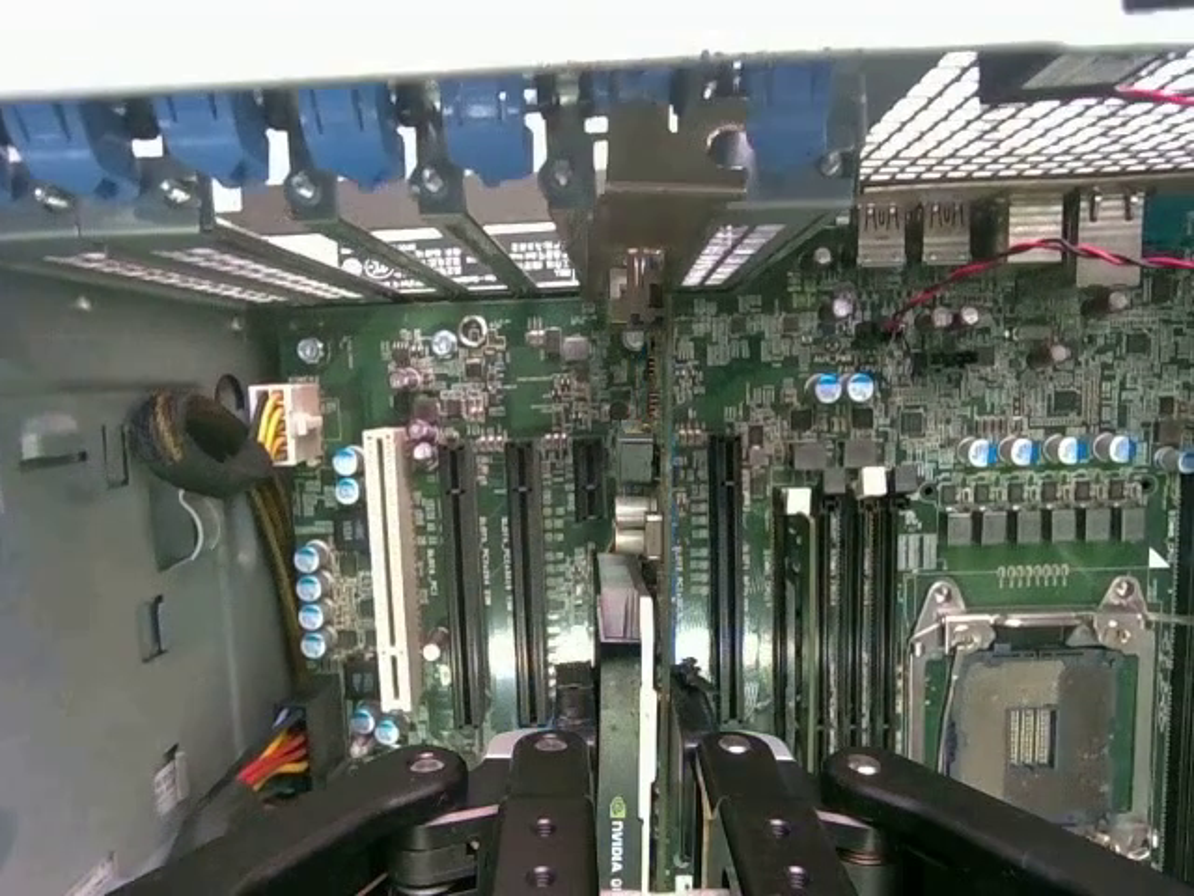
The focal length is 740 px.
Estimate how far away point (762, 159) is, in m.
0.107
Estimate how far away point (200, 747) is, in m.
0.192
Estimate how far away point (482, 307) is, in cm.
22.4
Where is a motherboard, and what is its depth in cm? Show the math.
Location: (902, 523)
Edges: (299, 595), (1180, 548)
Apparent size = sqrt((1180 - 299)**2 + (595 - 548)**2) = 882 px
Actual size ~ 27.1 cm
Distance = focal length * actual size / apparent size = 740 * 27.1 / 882 = 22.7 cm
